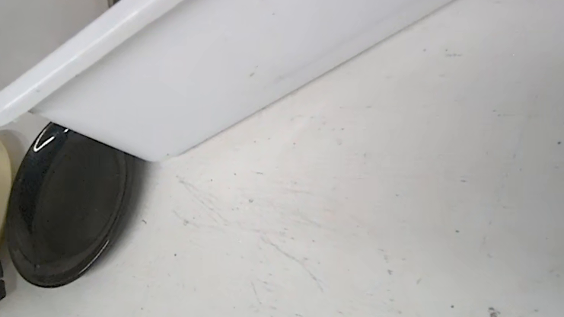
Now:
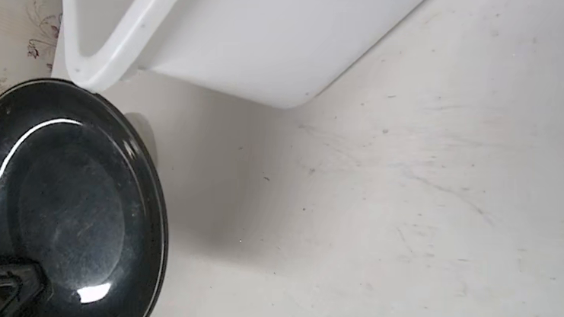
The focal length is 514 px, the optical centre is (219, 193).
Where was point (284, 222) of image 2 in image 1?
[155, 263]
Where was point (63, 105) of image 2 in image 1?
moved
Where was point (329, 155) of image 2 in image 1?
[201, 211]
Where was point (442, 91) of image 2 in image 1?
[297, 178]
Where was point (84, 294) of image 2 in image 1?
moved
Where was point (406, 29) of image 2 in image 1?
[276, 120]
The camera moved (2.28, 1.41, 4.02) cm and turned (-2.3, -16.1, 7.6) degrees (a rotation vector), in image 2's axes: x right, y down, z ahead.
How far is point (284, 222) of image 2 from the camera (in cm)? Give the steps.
In image 1: (155, 263)
Lens distortion: small
Without the rotation = (155, 263) rotated by (2.3, 16.1, -7.6) degrees = (309, 241)
Disparity in x = 309 - 284 = 25 px
Pixels from centre = 309 - 219 = 90 px
Depth = (focal length * move right - pixels from centre * move ahead) / disparity = (514 * 2.28 - 90 * 4.02) / 25 = (1171.92 - 361.8) / 25 = 810.12 / 25 = 32.4 cm
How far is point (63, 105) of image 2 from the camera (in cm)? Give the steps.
In image 1: it moved, so can't triangulate
Estimated depth ~ 29.4 cm
